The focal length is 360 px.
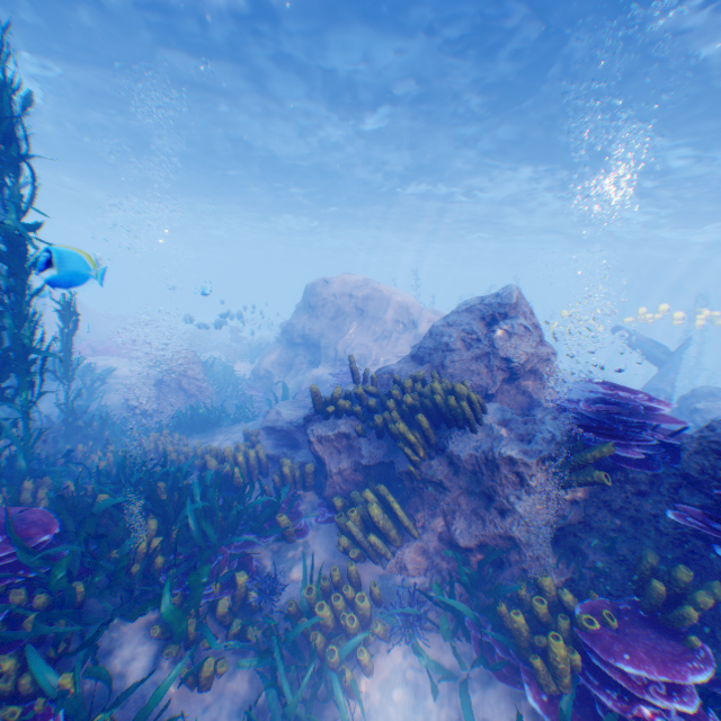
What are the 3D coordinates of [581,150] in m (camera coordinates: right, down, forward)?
(10.76, -10.21, 17.52)

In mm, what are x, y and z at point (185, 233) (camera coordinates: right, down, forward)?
(-24980, -18073, 51406)

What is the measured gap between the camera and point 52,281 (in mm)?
3164

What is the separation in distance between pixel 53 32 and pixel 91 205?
107 ft

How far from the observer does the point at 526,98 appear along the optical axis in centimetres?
1392

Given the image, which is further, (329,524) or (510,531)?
(329,524)

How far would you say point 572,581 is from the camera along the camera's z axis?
4109 millimetres

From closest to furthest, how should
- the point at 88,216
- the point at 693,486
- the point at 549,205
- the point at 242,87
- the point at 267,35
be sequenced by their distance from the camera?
the point at 693,486, the point at 267,35, the point at 242,87, the point at 549,205, the point at 88,216

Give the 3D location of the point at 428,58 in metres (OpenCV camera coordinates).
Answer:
(2.31, -10.25, 12.22)

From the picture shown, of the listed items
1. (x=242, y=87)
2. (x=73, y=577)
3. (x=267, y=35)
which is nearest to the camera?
(x=73, y=577)

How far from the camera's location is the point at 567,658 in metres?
3.06

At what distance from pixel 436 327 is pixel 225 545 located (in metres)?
5.21

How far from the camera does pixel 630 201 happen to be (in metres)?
23.5

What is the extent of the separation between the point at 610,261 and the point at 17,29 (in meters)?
52.8

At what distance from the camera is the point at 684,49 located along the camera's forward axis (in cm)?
1088

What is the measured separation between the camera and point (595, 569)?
13.2 feet

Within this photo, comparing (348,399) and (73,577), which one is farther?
(348,399)

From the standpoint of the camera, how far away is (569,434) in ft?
14.9

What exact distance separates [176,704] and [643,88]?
19938 mm

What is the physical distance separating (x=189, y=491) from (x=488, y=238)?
38310mm

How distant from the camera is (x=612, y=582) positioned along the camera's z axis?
4.05m

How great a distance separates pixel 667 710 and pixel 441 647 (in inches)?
75.4

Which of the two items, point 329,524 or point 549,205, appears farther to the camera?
point 549,205
